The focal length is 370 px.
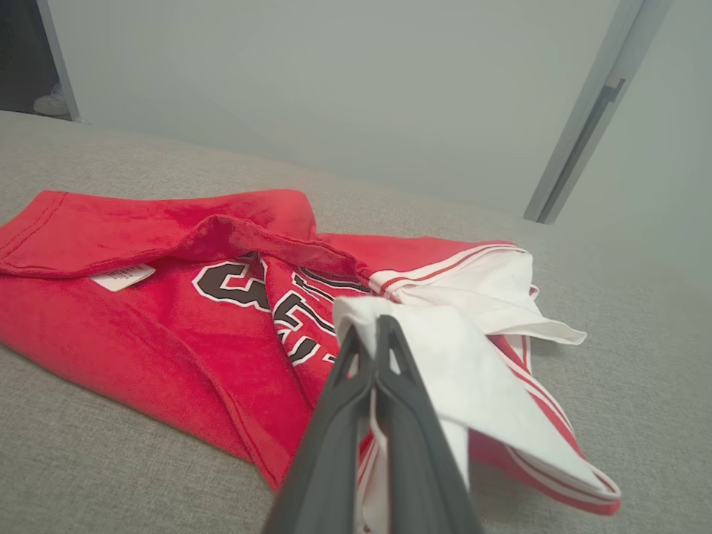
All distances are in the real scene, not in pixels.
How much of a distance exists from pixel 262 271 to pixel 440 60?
53.0 centimetres

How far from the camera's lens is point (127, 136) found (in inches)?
17.47

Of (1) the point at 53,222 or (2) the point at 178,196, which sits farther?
(2) the point at 178,196

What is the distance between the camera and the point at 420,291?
0.785 feet

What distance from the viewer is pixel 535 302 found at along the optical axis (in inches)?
11.38

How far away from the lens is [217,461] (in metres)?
0.16

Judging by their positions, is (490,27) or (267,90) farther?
(267,90)

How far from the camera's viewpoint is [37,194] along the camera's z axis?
30.2cm

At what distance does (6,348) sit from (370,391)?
222 mm

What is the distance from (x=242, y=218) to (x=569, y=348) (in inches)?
9.85

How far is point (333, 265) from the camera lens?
251 millimetres

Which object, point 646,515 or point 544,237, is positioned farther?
point 544,237

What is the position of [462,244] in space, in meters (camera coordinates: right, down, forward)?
(0.090, -0.019, 0.310)

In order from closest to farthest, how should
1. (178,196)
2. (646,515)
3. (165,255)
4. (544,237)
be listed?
(646,515) → (165,255) → (178,196) → (544,237)

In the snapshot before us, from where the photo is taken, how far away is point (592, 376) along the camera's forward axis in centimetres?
23.5

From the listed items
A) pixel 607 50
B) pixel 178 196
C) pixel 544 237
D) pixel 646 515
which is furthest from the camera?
pixel 607 50

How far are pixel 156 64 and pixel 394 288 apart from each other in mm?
725

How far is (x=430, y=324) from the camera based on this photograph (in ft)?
0.36

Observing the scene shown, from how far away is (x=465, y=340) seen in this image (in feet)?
0.37

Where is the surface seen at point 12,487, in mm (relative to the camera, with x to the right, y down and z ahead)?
(-147, 94, 147)

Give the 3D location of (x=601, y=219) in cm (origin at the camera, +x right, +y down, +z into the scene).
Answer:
(47.6, -9.3, 69.5)

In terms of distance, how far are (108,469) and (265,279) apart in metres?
0.12

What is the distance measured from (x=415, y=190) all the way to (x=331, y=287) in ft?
1.77
